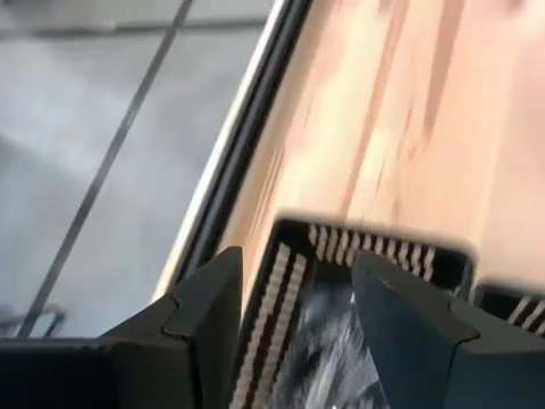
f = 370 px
> What's the camera's distance to the crinkly packet @ x=321, y=330?
[A] 4.7 inches
[B] 9.0 inches
[B]
> Which is farther out, the spot at x=349, y=382 or the spot at x=450, y=103?
[A] the spot at x=450, y=103
[B] the spot at x=349, y=382
[A]
> Range to the spot at x=76, y=265?
[A] 61.6 inches
[B] 289.2 inches
[C] 133.4 inches
[A]
> please estimate depth for the spot at x=10, y=69
[A] 163.1 inches
[B] 62.1 inches
[C] 264.2 inches
[D] 100.6 inches
[D]
> How long would a straight line from the spot at x=177, y=180 to the spot at x=353, y=367 be?
[A] 11.8 inches
[B] 122.9 inches
[C] 56.3 inches
[D] 25.8 inches
[C]
